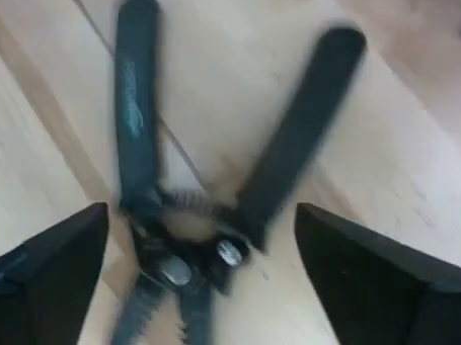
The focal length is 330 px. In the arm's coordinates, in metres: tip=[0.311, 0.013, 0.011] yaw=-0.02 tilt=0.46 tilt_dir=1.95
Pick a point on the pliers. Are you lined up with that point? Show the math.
Pliers: at (194, 199)
Spot straight below the gripper: (219, 209)
Gap right in the picture ≈ -0.010 m
Gap up in the picture ≈ 0.004 m
Picture right, in the arm's axes = (cos(yaw), sin(yaw)) = (cos(-0.02), sin(-0.02)) = (1.000, -0.020)
Picture up, in the arm's axes = (-sin(yaw), cos(yaw)) = (0.020, 1.000)
Move = gap right × picture right + gap up × picture up = -0.010 × (1.000, -0.020) + 0.004 × (0.020, 1.000) = (-0.010, 0.004) m
Target = tip + move = (0.311, 0.013) + (-0.010, 0.004) = (0.301, 0.017) m
Distance to move = √((-0.010)² + 0.004²) = 0.011 m
Lined up (within 0.02 m)? 0.011 < 0.02, so yes
